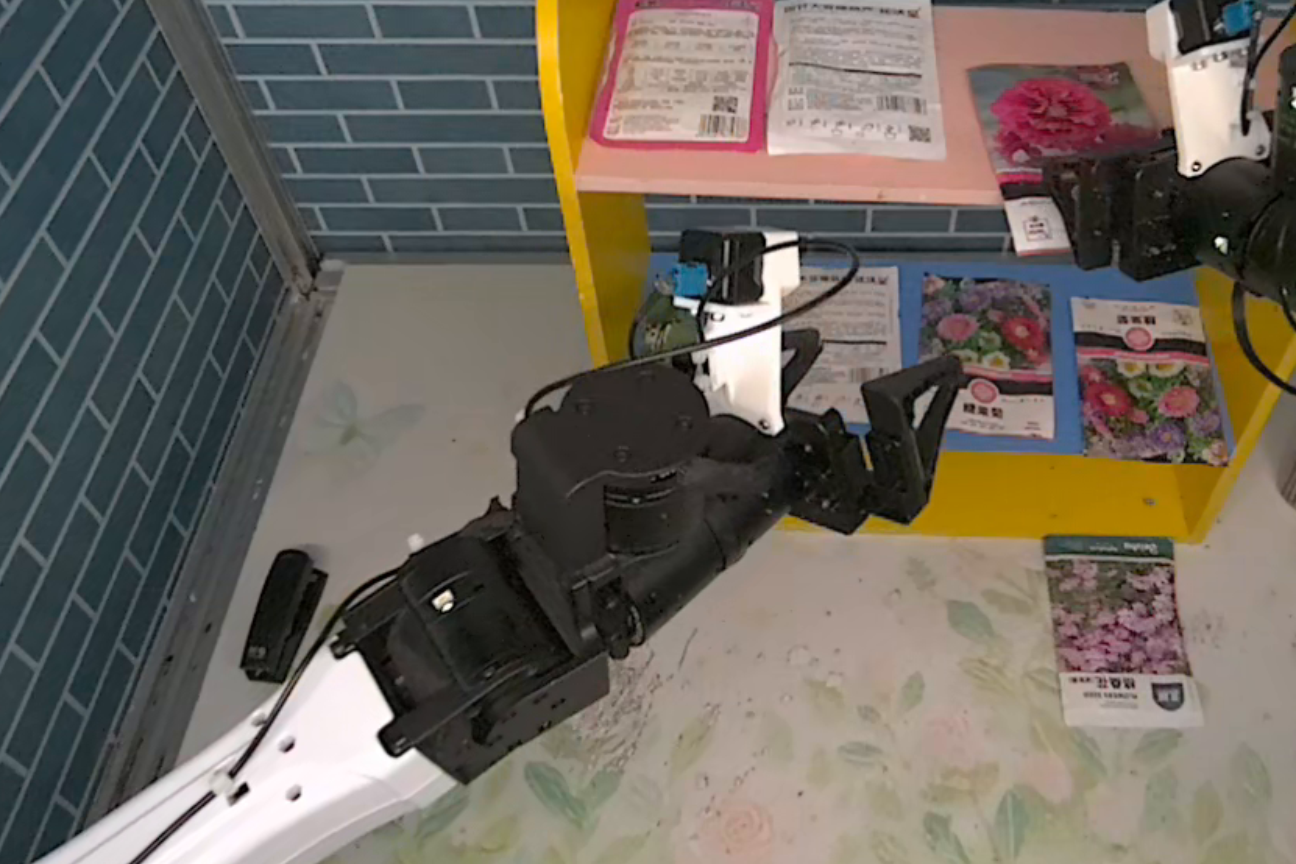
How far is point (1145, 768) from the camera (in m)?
0.895
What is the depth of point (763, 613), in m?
0.975
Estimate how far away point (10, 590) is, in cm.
80.8
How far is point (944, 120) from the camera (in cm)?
74.9
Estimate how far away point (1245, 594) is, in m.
0.984
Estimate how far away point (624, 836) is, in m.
0.853
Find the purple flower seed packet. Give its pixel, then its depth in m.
(1123, 655), 0.941 m
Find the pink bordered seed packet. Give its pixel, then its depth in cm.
(682, 74), 77.0 cm
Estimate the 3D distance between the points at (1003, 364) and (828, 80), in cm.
31.1
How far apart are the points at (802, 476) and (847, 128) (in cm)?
28.9
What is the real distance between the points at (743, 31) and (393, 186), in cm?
55.0
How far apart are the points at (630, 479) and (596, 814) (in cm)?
55.1
